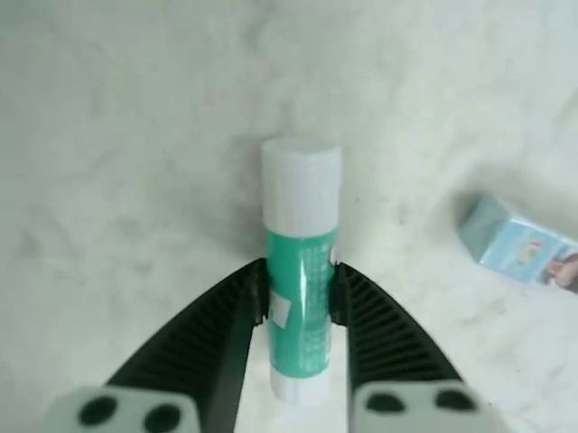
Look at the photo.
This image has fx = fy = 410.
I'd like the distance from the camera to pixel (530,118). (in millimetres) A rough figure will do. Digits only.
126
Who's closer to the camera, pixel (254,338) or the eraser at (517,244)?
eraser at (517,244)
How far off is pixel (100,405) from whoever took this picture in millimetres? A rough figure will do. Digits only.
72
